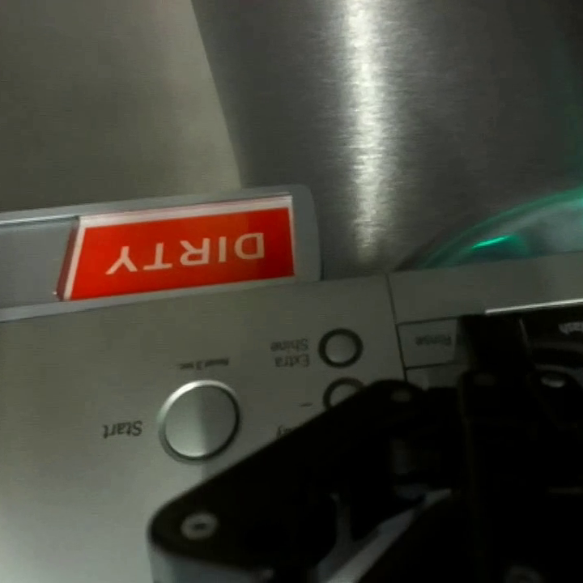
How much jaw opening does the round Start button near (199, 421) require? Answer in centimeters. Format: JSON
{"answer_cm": 2.3}
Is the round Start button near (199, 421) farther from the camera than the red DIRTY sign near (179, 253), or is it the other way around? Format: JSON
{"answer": "red DIRTY sign"}
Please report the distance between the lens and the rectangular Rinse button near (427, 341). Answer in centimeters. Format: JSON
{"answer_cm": 18.0}
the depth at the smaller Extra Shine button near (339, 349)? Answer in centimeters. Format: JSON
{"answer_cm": 17.8}
